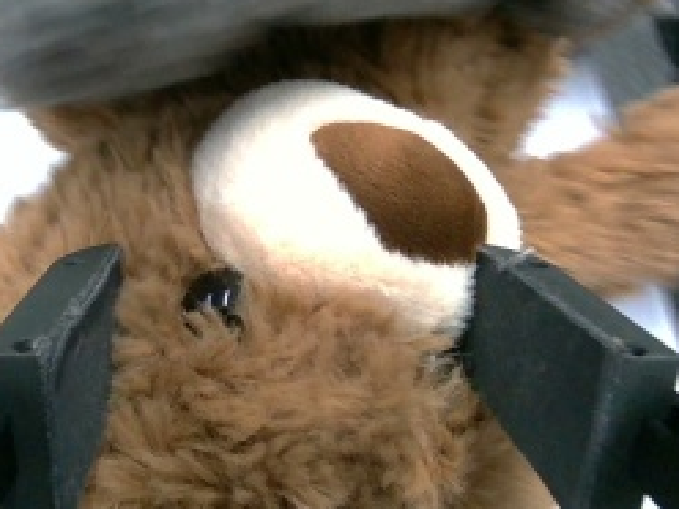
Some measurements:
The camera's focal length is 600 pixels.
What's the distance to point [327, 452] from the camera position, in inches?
3.4 in
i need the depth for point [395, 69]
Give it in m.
0.143 m
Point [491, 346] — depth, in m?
0.097 m
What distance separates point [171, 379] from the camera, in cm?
8.7 cm
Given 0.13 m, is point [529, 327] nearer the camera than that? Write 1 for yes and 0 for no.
1
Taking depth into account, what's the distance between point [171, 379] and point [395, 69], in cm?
9.2 cm
